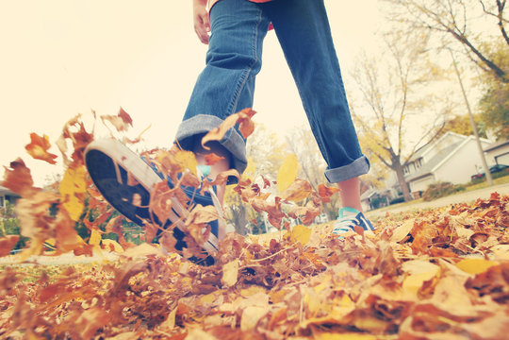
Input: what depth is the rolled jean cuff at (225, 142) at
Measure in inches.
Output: 29.4
